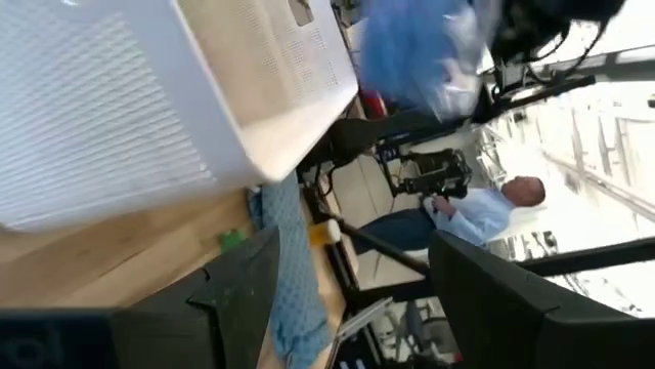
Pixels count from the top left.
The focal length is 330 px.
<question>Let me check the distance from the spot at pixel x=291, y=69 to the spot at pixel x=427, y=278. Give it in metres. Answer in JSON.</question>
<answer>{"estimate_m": 0.538}</answer>
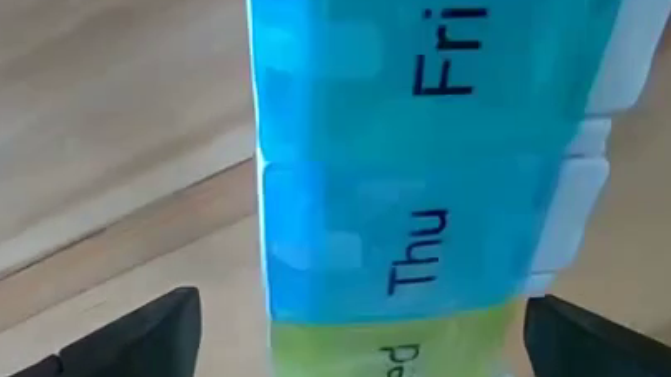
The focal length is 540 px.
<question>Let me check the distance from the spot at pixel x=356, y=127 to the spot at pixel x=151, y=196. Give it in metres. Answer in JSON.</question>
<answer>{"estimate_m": 0.053}</answer>
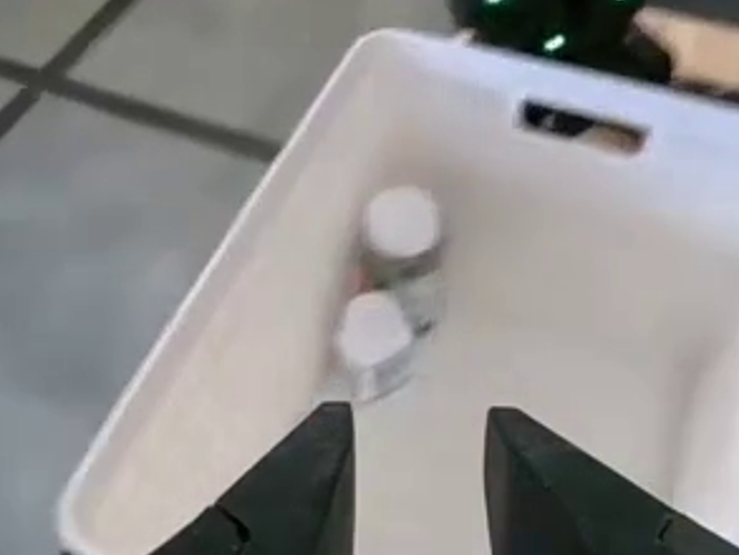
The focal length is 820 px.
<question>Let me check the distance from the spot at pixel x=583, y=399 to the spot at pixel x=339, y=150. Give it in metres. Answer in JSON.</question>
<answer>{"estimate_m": 0.259}</answer>
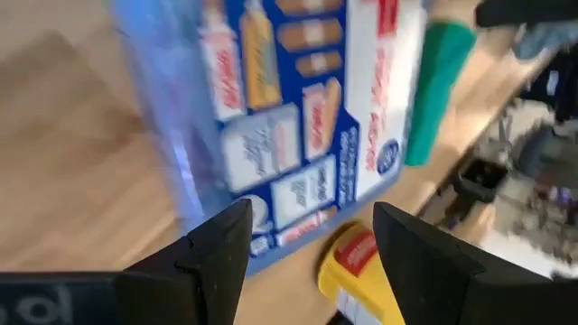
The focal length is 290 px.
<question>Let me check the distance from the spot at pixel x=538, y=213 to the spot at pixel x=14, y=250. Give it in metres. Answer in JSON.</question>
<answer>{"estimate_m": 3.492}</answer>
